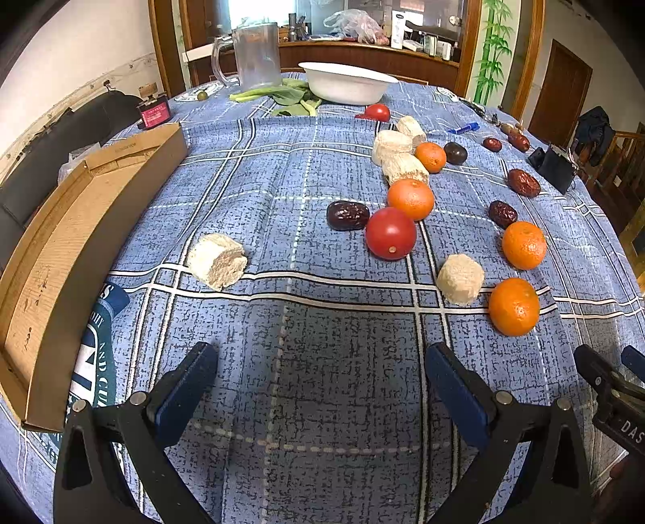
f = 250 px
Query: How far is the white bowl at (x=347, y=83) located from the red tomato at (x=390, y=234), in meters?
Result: 0.268 m
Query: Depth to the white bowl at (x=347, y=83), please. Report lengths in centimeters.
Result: 26.0 cm
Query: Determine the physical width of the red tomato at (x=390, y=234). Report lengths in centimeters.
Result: 2.9 cm
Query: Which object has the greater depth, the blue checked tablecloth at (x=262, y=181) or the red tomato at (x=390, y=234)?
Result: The blue checked tablecloth
